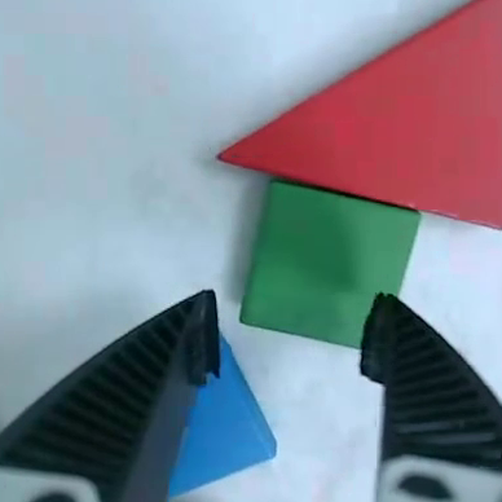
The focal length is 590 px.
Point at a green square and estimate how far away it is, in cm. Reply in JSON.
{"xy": [327, 255], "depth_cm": 14.9}
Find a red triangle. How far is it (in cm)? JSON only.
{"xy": [440, 131], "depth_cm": 14.2}
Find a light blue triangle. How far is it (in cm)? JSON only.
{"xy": [229, 431], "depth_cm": 15.6}
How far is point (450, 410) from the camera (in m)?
0.090
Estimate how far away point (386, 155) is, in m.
0.144
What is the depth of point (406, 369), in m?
0.099
